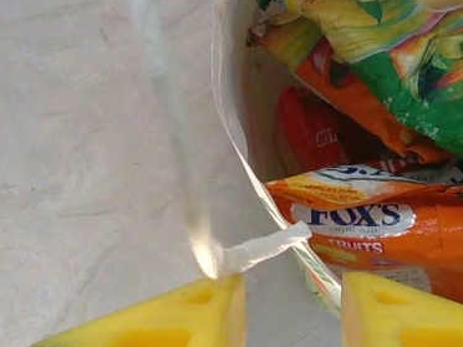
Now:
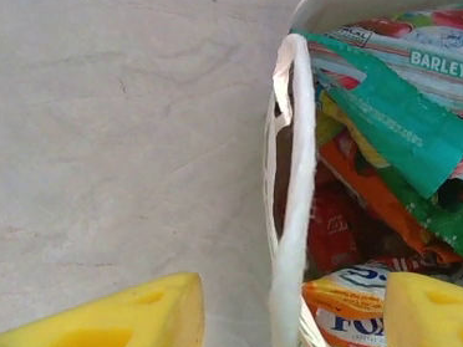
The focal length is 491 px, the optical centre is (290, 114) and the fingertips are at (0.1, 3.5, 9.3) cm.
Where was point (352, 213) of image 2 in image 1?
[340, 124]
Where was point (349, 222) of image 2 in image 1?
[338, 133]
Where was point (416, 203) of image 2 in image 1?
[393, 96]
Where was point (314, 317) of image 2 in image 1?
[286, 215]
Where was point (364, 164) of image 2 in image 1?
[338, 73]
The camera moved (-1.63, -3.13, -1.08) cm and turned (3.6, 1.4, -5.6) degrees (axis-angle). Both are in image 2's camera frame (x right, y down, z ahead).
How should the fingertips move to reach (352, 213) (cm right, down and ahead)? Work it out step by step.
In image 1: (340, 124)
Lens distortion: small
With the camera's turn undone = (340, 124) rotated by (-3.6, -1.4, 5.6) degrees = (325, 159)
Disparity in y = 159 - 213 = -54 px
Pixels from centre = 159 - 114 = 45 px
Depth = (focal length * move down - pixels from centre * move ahead) / disparity = (491 * (-3.13) - 45 * (-1.08)) / (-54) = (-1536.83 - (-48.6)) / (-54) = -1488.23 / (-54) = 27.6 cm
Right of the camera = (x - centre x) * depth / focal length = (352 - 290) * 27.6 / 491 = 3.5 cm
Down from the camera = (y - centre y) * depth / focal length = (213 - 114) * 27.6 / 491 = 5.6 cm
Offset = (right, down, depth) - fingertips = (3.5, 5.6, 27.6) - (0.1, 3.5, 9.3) = (3.4, 2.1, 18.3) cm
If I closed now, would that point be between the fingertips? no
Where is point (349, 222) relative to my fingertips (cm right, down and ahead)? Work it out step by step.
In image 1: (338, 133)
Lens distortion: small
With the camera's turn undone = (338, 133) rotated by (-3.6, -1.4, 5.6) degrees = (323, 168)
Disparity in y = 168 - 222 = -54 px
Pixels from centre = 168 - 114 = 54 px
Depth = (focal length * move down - pixels from centre * move ahead) / disparity = (491 * (-3.13) - 54 * (-1.08)) / (-54) = (-1536.83 - (-58.32)) / (-54) = -1478.51 / (-54) = 27.4 cm
Right of the camera = (x - centre x) * depth / focal length = (349 - 290) * 27.4 / 491 = 3.3 cm
Down from the camera = (y - centre y) * depth / focal length = (222 - 114) * 27.4 / 491 = 6.0 cm
Offset = (right, down, depth) - fingertips = (3.3, 6.0, 27.4) - (0.1, 3.5, 9.3) = (3.2, 2.5, 18.1) cm
If I closed now, would that point be between the fingertips? no
